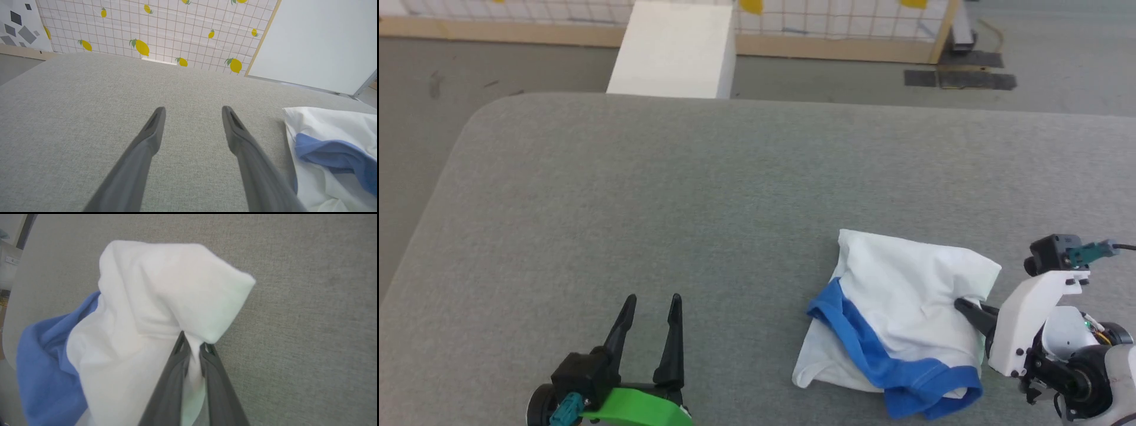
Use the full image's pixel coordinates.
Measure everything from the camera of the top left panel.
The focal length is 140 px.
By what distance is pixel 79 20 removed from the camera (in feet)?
2.613

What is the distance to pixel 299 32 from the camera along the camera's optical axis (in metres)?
0.945

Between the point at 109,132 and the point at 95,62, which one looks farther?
the point at 95,62

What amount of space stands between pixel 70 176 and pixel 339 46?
1.565 meters

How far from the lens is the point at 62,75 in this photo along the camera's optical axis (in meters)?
0.301

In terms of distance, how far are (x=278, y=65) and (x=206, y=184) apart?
1.203 meters

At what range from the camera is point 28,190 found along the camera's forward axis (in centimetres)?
13.7

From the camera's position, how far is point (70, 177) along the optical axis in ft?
0.506

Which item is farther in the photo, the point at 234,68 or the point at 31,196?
the point at 234,68

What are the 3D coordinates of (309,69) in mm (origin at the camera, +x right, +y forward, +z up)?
(969, 1106, 247)

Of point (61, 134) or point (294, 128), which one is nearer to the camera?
point (61, 134)

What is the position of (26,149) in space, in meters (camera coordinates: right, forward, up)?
(-0.197, 0.167, -0.060)

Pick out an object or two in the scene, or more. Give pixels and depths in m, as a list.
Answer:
- white gridded backdrop sheet (176,29): 0.814 m

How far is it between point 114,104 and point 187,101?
13.2cm

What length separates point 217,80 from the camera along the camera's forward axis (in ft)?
1.251

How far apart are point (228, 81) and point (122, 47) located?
0.766 meters

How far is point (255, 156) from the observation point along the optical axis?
0.245 ft

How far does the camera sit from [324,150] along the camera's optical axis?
180 millimetres
